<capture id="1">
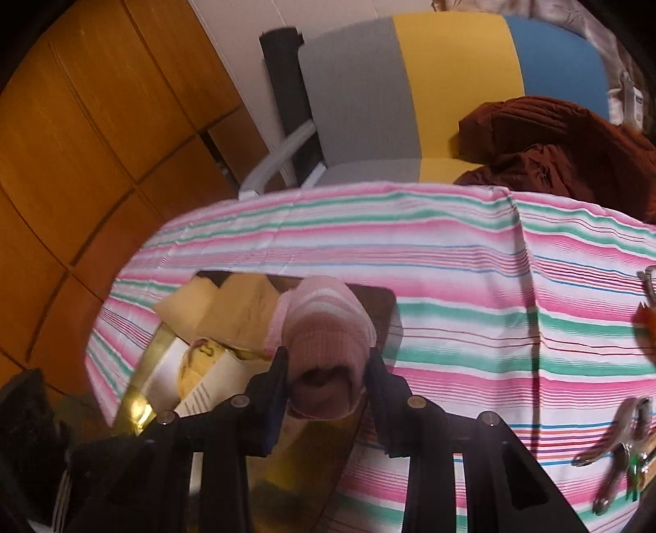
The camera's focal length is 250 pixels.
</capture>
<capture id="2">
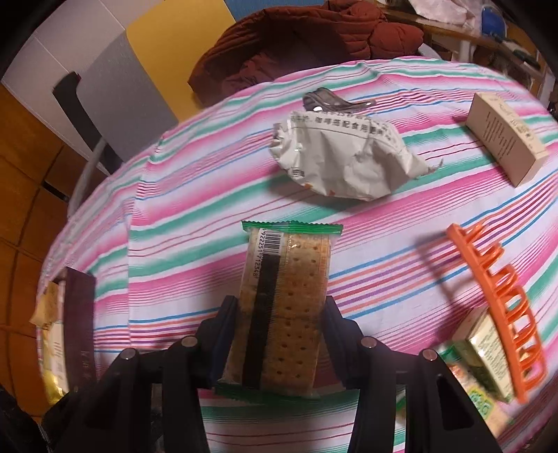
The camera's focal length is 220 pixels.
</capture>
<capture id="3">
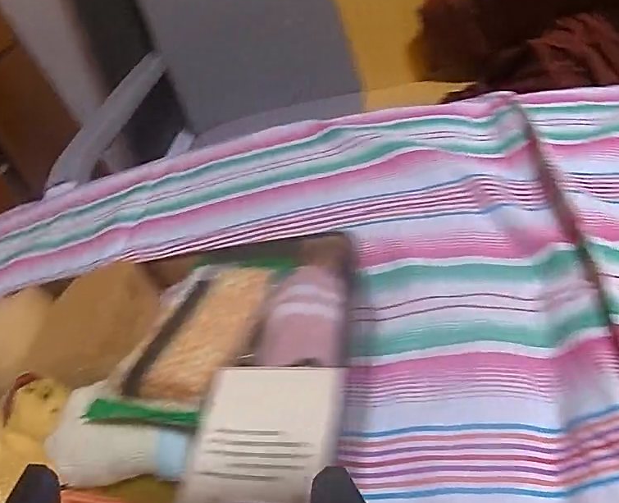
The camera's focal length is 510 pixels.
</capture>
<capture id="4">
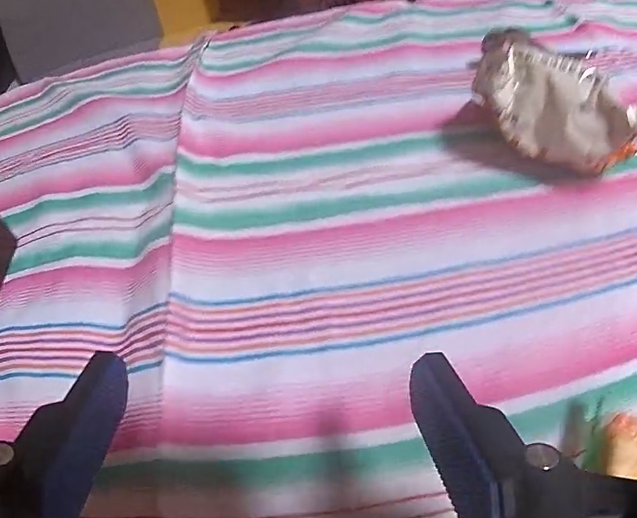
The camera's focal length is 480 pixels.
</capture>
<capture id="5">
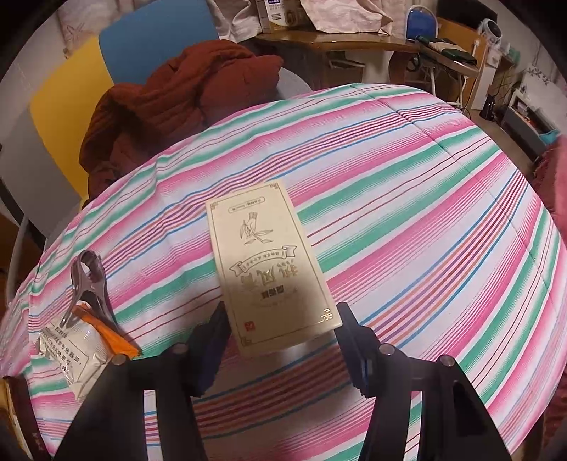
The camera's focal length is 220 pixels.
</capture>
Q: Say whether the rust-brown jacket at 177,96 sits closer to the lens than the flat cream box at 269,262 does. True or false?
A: false
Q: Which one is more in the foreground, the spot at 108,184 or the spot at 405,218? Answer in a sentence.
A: The spot at 405,218 is in front.
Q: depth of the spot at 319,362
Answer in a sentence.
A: It's roughly 0.13 metres from the lens.
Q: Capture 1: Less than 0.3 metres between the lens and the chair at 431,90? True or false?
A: false
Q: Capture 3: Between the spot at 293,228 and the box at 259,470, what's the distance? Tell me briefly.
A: Around 0.21 metres, point to point.
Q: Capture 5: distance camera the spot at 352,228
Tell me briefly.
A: Somewhere near 0.17 metres.
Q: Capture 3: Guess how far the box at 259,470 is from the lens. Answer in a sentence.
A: That's 0.16 metres.
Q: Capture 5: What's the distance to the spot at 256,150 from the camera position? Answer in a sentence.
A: Its depth is about 0.22 metres.
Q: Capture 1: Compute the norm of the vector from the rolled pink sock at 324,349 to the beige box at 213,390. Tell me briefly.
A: About 0.12 metres.
